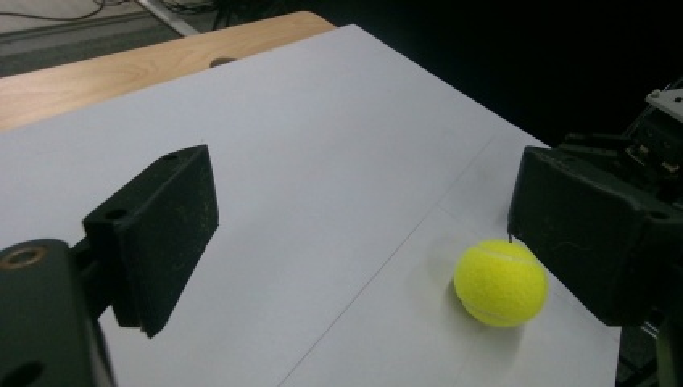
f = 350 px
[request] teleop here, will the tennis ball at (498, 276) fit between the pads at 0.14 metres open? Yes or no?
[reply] Yes
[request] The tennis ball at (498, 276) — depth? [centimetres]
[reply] Relative to the camera, the tennis ball at (498, 276) sits at a depth of 25.0 centimetres.
